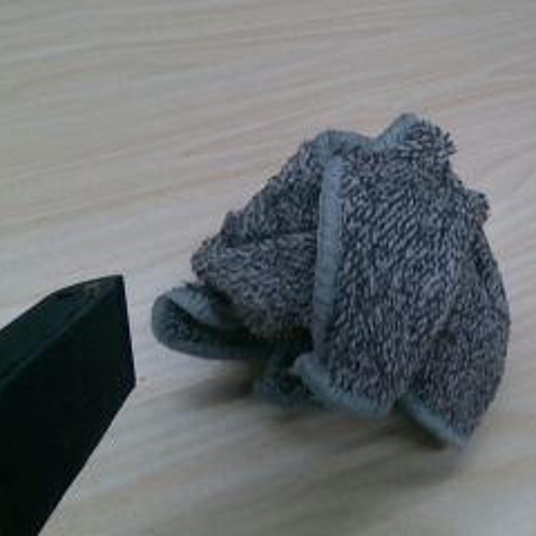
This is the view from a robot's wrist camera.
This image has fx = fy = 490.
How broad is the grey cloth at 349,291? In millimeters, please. 90 mm
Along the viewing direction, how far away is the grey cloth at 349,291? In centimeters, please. 11.4 cm
